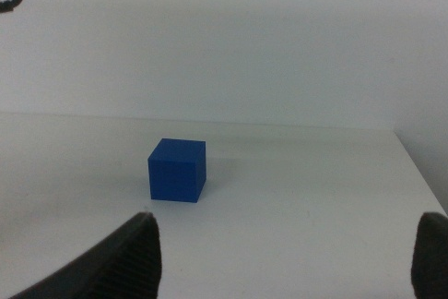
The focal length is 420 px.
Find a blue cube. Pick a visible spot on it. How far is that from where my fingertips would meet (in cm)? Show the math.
Where the fingertips would meet: pixel (285, 247), depth ≈ 11.9 cm
Blue cube: pixel (178, 155), depth ≈ 44.2 cm
Forward = object depth - fingertip depth = 44.2 - 11.9 = 32.3 cm
Right of the fingertips ≈ -9.3 cm
Down from the fingertips ≈ -1.0 cm
Total distance = √(forward² + right² + down²) = √(32.3² + (-9.3)² + (-1.0)²) = 33.6 cm
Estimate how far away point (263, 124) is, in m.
0.653
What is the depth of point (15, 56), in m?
0.610
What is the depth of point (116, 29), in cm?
59.1
